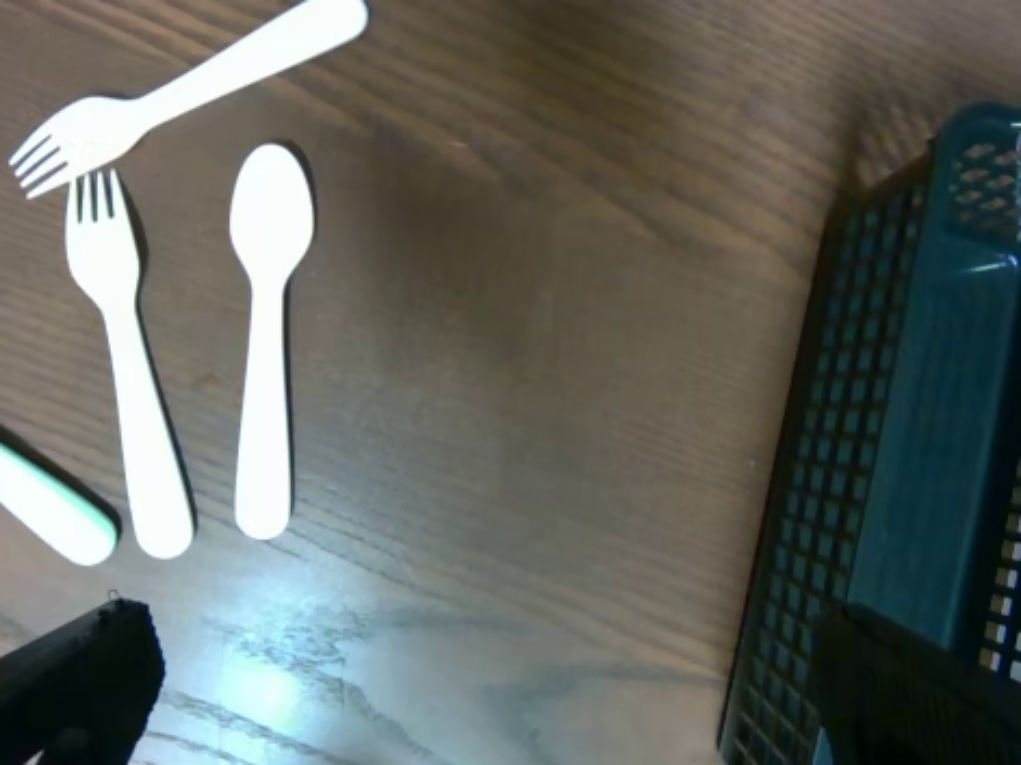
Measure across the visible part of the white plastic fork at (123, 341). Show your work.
Actual size: about 16.1 cm
Edge pixels: (83, 178), (177, 554)
Size in the image = sqrt((177 - 83)^2 + (554 - 178)^2) = 388 px
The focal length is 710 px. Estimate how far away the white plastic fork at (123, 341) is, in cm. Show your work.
Depth = focal length * actual size / size in the image = 710 * 16.1 / 388 = 29.5 cm
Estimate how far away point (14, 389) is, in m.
0.287
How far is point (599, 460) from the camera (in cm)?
31.4
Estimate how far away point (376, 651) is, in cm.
30.3
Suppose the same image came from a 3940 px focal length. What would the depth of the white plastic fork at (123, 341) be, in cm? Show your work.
Depth = focal length * actual size / size in the image = 3940 * 16.1 / 388 = 163.5 cm
